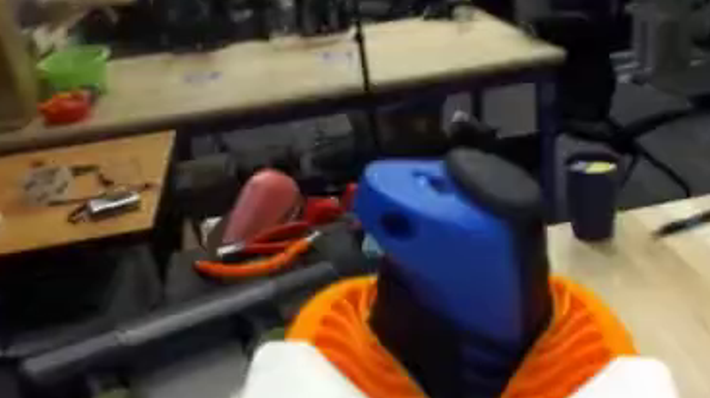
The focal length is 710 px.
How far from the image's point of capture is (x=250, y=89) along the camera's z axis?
2299mm

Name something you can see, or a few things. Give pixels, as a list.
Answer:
- screwdriver [459,265]

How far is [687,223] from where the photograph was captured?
2.885ft

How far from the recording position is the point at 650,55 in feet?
13.741

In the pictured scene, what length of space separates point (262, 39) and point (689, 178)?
1889 mm

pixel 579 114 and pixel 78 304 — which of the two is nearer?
pixel 78 304

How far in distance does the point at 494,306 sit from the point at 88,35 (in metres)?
4.267

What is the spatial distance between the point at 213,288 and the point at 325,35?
7.276 ft

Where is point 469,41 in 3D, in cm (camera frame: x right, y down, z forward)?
(41.8, -57.5, 258.0)

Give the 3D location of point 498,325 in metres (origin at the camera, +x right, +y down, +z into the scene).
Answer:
(0.029, 0.026, 0.139)

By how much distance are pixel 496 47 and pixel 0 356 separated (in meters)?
1.991

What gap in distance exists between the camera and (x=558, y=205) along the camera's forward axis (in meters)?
2.422

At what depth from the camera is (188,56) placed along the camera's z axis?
2786mm

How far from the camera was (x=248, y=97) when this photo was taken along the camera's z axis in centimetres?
220.9

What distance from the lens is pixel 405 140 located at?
260.4 centimetres

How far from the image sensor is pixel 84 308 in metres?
1.554

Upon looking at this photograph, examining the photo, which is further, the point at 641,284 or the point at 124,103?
the point at 124,103

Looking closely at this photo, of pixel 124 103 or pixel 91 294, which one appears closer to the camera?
pixel 91 294
